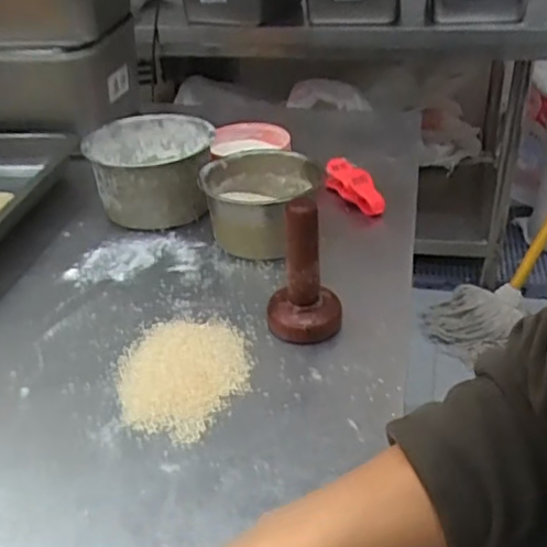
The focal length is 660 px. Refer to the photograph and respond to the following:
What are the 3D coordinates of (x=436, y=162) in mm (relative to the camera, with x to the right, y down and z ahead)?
(558, -380, 2254)

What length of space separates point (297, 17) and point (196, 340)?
171.2cm

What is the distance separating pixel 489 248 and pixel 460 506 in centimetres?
162.1

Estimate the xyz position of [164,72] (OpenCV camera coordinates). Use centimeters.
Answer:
(-33.1, -61.3, 201.5)

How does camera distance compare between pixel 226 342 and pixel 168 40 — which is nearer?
pixel 226 342

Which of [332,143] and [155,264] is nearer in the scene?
[155,264]

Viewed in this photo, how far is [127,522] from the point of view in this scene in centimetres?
44.4

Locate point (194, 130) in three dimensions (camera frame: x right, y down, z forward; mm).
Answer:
(-100, -181, 836)

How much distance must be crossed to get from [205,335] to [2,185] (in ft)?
1.574

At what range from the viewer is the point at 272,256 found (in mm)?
728

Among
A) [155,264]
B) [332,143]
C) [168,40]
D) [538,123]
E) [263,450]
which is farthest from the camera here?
[538,123]

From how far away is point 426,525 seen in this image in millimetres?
331

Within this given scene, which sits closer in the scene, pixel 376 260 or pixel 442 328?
pixel 376 260

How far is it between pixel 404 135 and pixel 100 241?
523 mm

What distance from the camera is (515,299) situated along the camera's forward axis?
5.797 ft

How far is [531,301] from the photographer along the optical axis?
181.1 centimetres

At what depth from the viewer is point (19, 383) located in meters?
0.563

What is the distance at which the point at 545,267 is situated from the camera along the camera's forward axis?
1.881 meters

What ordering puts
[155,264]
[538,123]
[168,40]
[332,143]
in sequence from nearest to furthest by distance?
[155,264] < [332,143] < [168,40] < [538,123]

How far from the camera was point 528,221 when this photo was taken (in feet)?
7.115

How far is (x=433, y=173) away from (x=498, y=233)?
532 mm

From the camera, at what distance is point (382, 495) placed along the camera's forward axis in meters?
0.330

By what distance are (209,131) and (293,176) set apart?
4.94 inches
